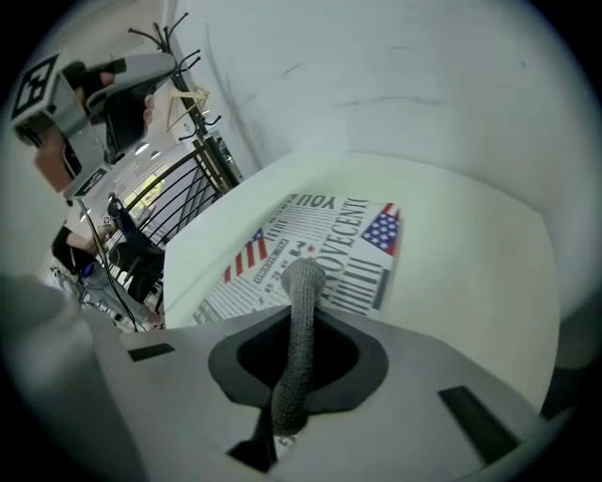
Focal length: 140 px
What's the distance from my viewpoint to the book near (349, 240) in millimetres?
About 143 mm.
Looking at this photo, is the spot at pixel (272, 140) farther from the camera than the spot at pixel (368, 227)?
Yes.
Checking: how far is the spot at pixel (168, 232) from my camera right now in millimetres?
About 2282 mm.
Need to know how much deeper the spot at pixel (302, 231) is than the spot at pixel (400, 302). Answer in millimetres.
About 59 mm.
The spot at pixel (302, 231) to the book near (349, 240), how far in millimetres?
About 58 mm.
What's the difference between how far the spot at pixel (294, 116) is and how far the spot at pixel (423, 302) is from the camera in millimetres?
About 314 mm.
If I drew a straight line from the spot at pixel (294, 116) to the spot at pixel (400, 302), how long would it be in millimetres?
About 597 mm.
